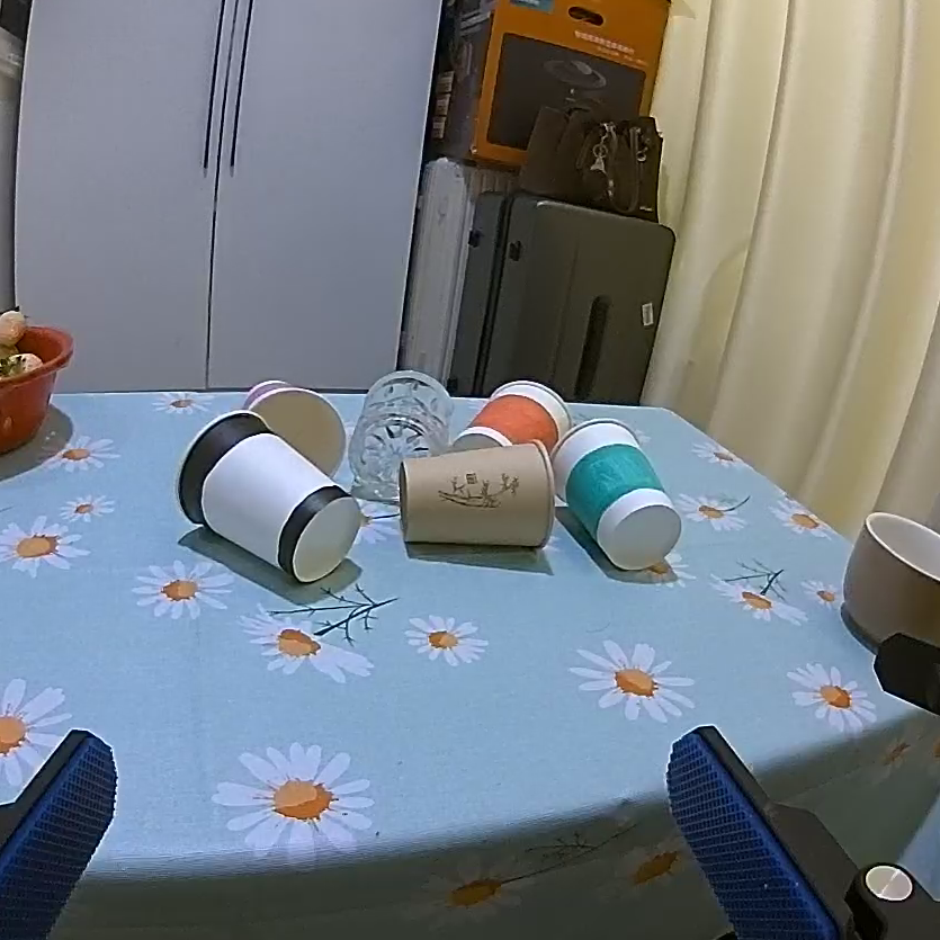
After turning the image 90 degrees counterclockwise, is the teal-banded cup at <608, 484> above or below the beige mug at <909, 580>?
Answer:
below
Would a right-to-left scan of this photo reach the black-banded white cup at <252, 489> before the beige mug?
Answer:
no
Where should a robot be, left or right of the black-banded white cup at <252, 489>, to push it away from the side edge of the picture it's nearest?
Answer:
left
